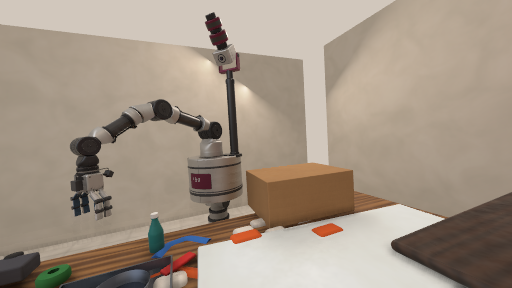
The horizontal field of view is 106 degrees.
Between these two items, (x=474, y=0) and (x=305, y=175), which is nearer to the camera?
(x=305, y=175)

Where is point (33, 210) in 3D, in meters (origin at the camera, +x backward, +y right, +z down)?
(-2.288, -2.637, 0.788)

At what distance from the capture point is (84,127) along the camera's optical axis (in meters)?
2.459

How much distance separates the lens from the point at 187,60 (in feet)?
9.579

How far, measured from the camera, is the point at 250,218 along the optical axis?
1.024 m

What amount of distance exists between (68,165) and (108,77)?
1217mm

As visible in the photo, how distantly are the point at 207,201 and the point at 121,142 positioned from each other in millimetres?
2180

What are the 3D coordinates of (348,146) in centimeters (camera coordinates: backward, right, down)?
(-286.4, 137.2, 3.7)

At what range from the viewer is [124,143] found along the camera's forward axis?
2628 mm

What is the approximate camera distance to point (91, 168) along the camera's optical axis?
27.10 inches

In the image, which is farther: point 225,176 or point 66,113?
point 66,113

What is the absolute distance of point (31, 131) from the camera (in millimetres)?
2269

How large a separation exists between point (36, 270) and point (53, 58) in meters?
2.764

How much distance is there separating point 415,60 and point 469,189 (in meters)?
1.326

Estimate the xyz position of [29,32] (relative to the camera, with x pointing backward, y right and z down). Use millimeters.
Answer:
(-2247, -2635, -1297)

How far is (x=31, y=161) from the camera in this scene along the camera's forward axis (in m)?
2.274

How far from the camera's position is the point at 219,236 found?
0.856 meters

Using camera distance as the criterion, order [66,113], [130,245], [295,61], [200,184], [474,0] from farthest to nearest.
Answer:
[295,61] → [66,113] → [474,0] → [200,184] → [130,245]

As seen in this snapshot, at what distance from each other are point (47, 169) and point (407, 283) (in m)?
3.438

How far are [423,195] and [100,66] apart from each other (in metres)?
4.116

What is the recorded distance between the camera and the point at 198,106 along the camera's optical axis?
2.994 meters

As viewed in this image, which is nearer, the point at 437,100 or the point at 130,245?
the point at 130,245

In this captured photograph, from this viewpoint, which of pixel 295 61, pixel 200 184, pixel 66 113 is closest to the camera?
pixel 200 184
